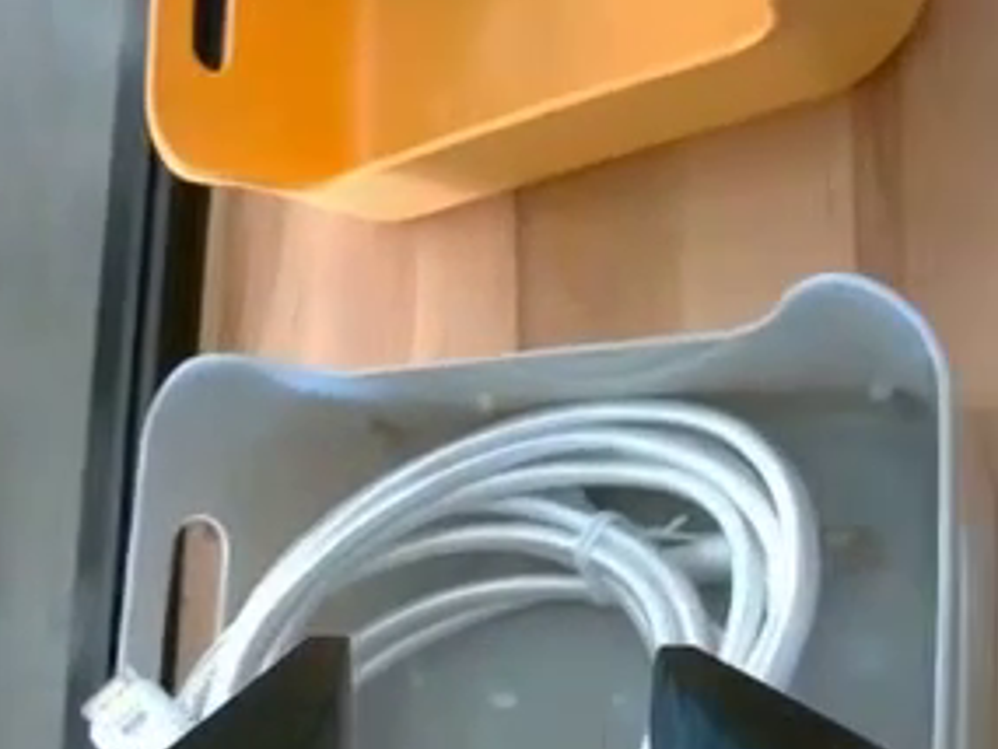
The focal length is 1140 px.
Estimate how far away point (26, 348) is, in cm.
221.3
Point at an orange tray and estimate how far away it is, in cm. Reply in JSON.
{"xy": [453, 22], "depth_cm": 35.9}
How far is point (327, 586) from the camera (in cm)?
29.5
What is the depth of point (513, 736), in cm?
30.8
